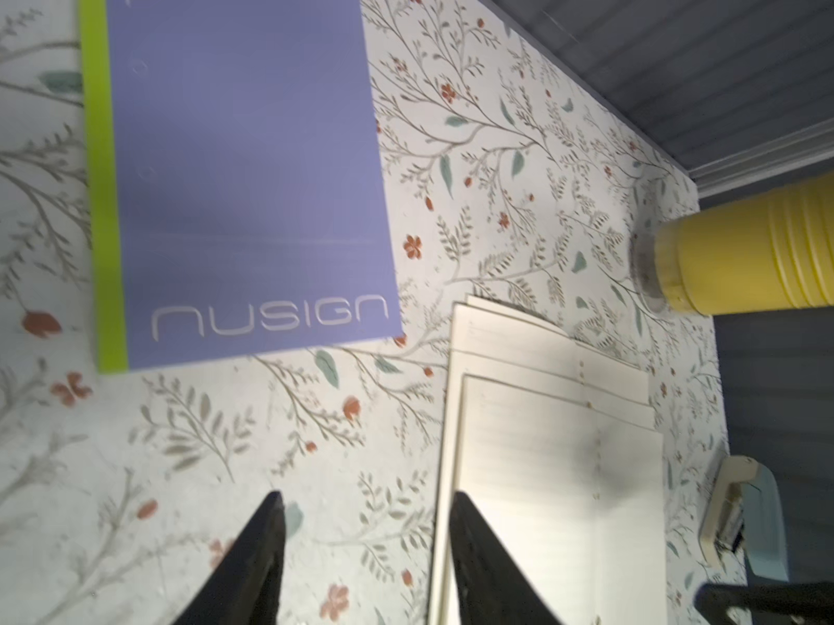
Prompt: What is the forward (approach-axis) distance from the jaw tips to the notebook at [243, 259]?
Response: approx. 4.3 inches

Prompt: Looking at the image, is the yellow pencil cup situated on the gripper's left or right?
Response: right

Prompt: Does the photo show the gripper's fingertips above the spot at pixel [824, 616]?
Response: yes

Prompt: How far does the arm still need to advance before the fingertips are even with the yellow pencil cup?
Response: approx. 9.9 inches

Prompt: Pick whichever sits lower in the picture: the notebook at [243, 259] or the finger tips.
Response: the finger tips

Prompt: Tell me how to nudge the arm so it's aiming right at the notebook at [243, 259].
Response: 2.5 inches to the left and 1.2 inches up

